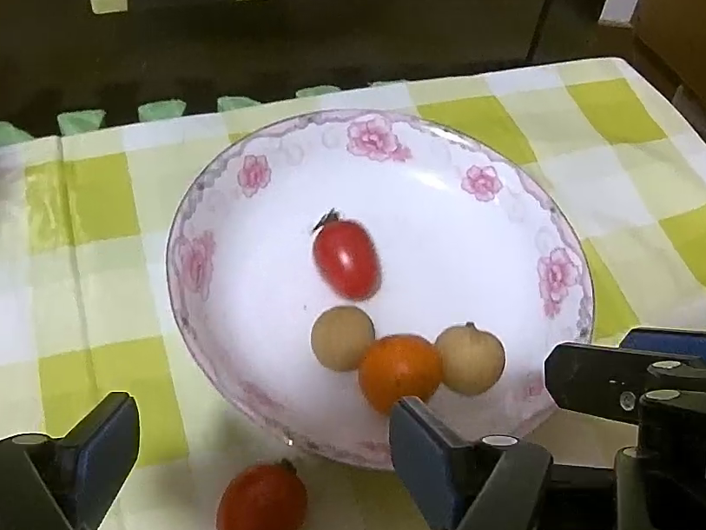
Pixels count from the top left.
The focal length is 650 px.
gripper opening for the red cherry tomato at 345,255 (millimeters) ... 26
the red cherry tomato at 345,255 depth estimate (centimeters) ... 28.0
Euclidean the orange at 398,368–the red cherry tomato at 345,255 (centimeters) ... 6.6
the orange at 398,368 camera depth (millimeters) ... 230
